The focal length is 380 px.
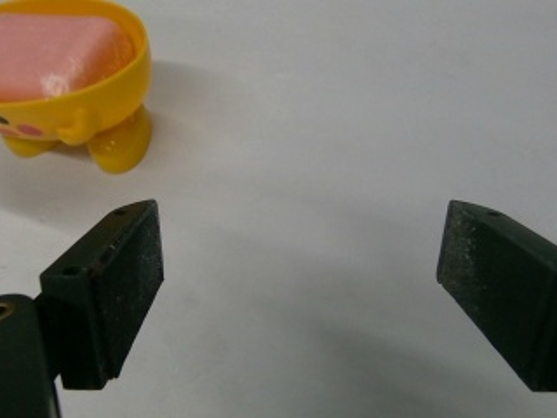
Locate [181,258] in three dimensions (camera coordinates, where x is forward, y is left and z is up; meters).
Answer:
(0.164, 0.042, -0.022)

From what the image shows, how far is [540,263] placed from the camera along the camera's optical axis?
70 mm

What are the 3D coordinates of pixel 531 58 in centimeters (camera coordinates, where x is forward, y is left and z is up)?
(19.9, -13.2, 7.8)

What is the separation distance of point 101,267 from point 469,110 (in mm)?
182

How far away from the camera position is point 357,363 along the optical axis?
13.4cm

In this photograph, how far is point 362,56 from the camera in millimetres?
216

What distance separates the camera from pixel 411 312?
141mm

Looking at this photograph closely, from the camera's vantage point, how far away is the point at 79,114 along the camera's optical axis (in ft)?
0.498

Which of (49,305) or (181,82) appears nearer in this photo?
(49,305)

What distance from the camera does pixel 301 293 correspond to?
15.0 cm

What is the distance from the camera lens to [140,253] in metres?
0.088

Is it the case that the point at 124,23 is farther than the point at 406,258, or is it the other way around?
the point at 124,23

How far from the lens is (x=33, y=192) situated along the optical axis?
0.641 feet

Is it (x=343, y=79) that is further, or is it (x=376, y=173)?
(x=343, y=79)

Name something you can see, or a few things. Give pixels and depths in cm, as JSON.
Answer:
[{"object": "block", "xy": [35, 54], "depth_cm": 16.2}, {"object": "bowl", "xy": [32, 82], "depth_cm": 15.3}]

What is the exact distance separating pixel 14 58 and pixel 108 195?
7.2 centimetres

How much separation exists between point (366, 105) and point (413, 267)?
0.295ft

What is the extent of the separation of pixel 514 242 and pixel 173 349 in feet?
0.396
